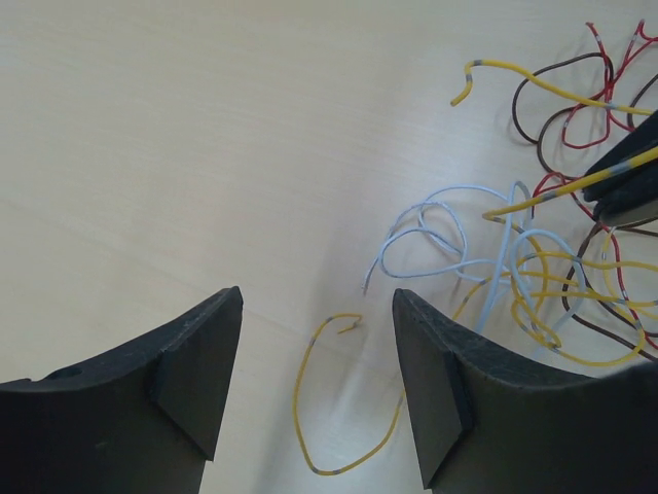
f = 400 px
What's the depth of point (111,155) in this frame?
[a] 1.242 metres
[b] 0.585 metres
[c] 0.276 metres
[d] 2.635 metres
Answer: c
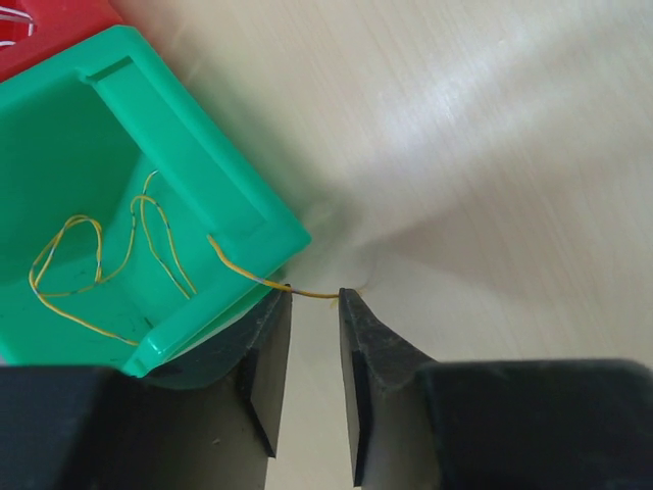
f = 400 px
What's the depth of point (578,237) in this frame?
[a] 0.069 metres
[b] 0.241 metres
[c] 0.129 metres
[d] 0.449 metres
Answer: c
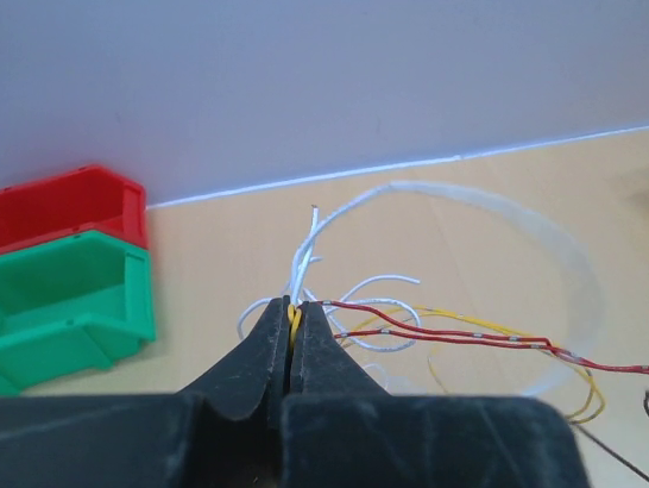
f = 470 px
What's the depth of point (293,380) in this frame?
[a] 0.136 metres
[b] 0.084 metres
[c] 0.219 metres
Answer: b
